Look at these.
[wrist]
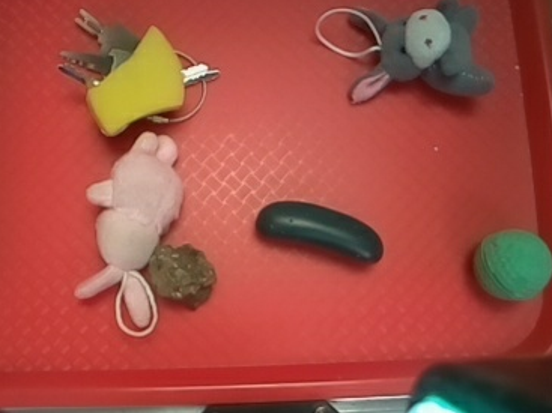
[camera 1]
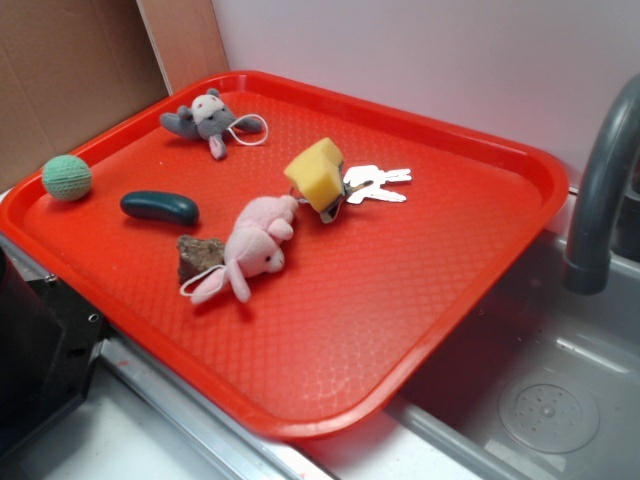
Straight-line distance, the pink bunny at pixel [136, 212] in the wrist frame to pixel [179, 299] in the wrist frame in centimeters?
approx. 5.6 cm
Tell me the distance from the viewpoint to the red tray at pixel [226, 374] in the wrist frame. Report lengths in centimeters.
approx. 27.7 cm
